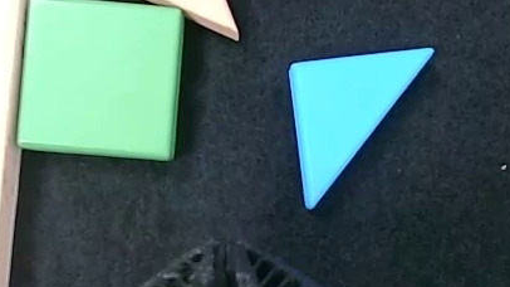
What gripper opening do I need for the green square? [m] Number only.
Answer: 0.036
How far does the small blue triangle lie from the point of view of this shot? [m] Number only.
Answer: 0.135
